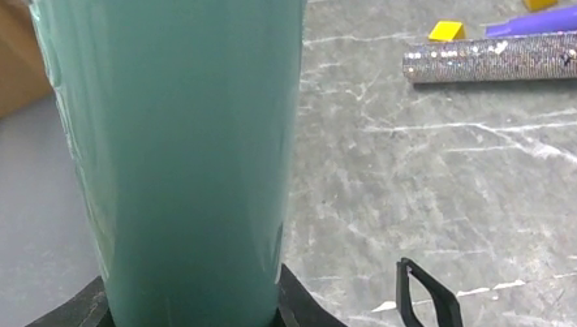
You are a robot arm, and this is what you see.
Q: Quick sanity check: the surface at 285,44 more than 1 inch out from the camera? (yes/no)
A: yes
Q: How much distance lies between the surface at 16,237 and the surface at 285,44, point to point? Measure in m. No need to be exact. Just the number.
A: 0.74
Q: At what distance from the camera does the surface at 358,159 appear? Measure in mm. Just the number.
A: 566
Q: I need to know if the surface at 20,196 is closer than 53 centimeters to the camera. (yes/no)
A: no
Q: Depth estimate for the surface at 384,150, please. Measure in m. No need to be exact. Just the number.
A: 0.56
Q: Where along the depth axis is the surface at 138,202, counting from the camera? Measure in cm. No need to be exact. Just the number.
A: 8
